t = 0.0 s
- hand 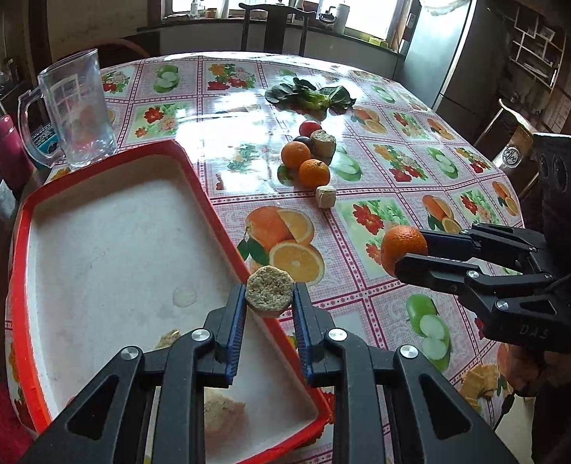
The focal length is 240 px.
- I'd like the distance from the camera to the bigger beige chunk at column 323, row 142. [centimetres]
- About 29.0 centimeters
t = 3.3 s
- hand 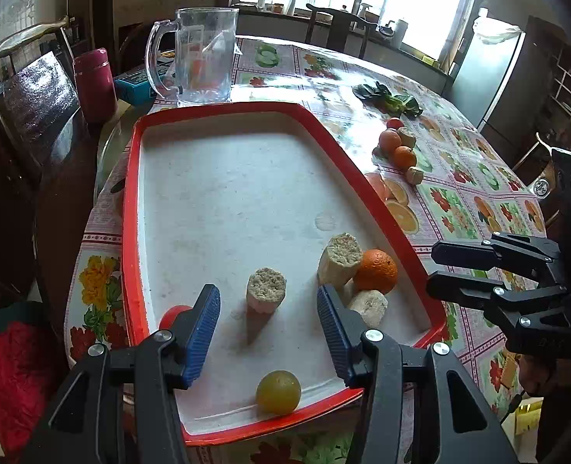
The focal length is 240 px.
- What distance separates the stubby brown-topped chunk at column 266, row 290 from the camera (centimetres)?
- About 13.6 centimeters
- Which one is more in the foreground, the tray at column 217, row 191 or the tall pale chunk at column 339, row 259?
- The tall pale chunk
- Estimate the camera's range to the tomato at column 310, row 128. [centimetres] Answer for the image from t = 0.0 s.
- About 30.5 centimeters
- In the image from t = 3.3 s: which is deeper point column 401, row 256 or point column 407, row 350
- Point column 401, row 256
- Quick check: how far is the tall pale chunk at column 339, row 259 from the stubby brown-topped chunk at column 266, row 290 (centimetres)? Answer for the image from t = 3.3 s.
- About 5.1 centimeters
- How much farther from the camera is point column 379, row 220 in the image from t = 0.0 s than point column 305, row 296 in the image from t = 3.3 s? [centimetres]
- 9.1 centimeters
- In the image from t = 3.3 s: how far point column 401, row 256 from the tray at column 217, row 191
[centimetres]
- About 17.1 centimeters
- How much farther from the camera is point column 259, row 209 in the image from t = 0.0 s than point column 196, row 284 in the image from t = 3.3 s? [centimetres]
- 8.0 centimeters
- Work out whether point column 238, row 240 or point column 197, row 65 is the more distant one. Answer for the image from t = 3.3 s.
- Point column 197, row 65
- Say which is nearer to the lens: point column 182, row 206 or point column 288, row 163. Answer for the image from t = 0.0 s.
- Point column 182, row 206
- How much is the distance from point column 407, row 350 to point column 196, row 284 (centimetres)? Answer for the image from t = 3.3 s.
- About 13.6 centimeters
